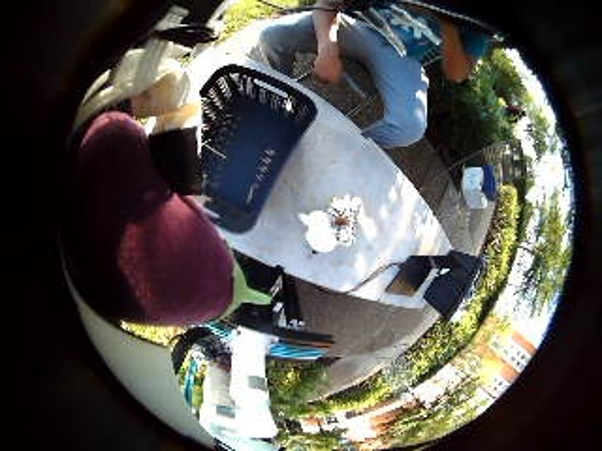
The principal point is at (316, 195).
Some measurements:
Q1. Is the surface at <399, 252> out past 80 cm from the camera?
A1. No

Q2. How far back from the lens is the surface at <326, 286>? Round it.
A2. 56 cm

Q3. Depth of the surface at <224, 235> from the viewer? Round it.
A3. 42 cm

Q4. Depth reading at the surface at <266, 207>? Round it.
A4. 43 cm

Q5. What's the z-distance of the surface at <283, 207> from the camera? Round it.
A5. 45 cm

Q6. what is distance of the surface at <401, 218> to the camera
Round it.
A6. 59 cm

